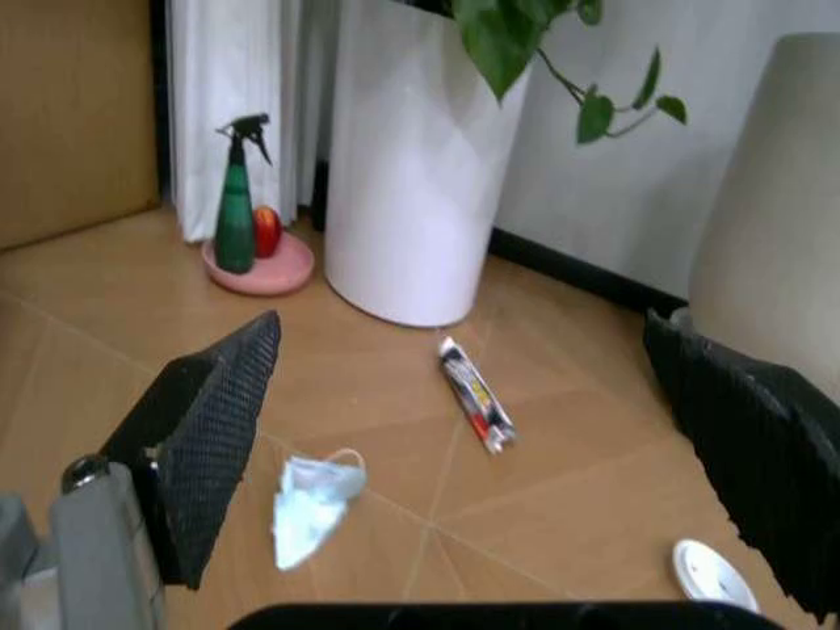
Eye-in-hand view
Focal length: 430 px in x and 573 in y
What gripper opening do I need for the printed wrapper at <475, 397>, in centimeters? Around 5.0 centimeters
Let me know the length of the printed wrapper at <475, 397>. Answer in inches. Around 7.6 inches
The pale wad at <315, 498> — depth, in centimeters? Around 47.5 centimeters
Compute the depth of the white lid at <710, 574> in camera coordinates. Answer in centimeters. Around 53.1 centimeters
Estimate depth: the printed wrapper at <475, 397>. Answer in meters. Around 0.671 meters
